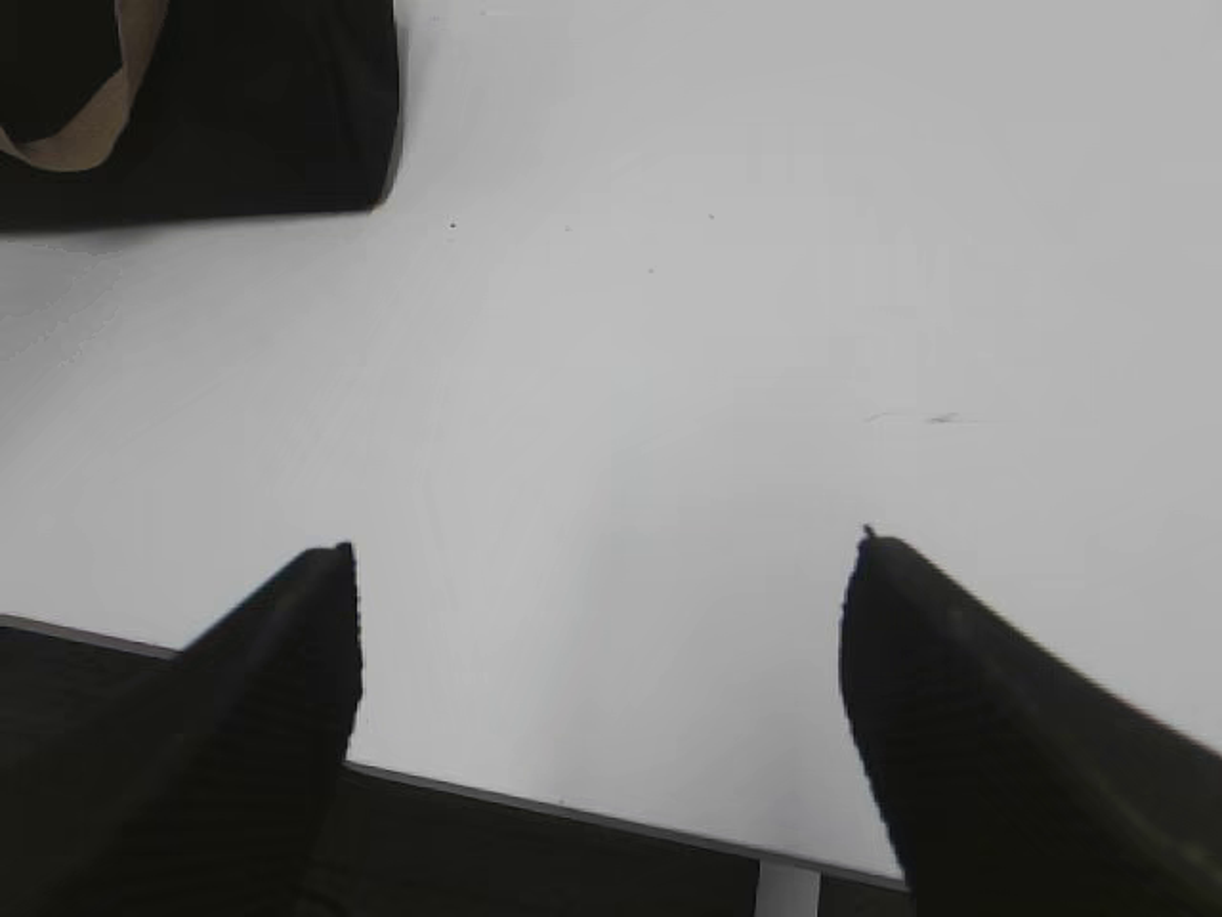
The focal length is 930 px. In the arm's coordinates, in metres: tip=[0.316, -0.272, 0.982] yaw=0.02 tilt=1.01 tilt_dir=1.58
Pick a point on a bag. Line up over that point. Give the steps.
Bag: at (231, 98)
Spot straight below the gripper: (587, 874)
Offset right in the image ~ -0.149 m
Offset up in the image ~ 0.294 m
Image right, in the arm's axes = (cos(yaw), sin(yaw)) = (cos(0.02), sin(0.02)) = (1.000, 0.020)
Image up, in the arm's axes = (-sin(yaw), cos(yaw)) = (-0.020, 1.000)
Move = offset right * image right + offset up * image up = -0.149 * (1.000, 0.020) + 0.294 * (-0.020, 1.000) = (-0.155, 0.291) m
Target = tip + move = (0.316, -0.272) + (-0.155, 0.291) = (0.161, 0.019) m
Length of the move = sqrt((-0.155)**2 + 0.291**2) = 0.330 m
Lined up before moving (within 0.02 m)? 0.330 >= 0.02, so no
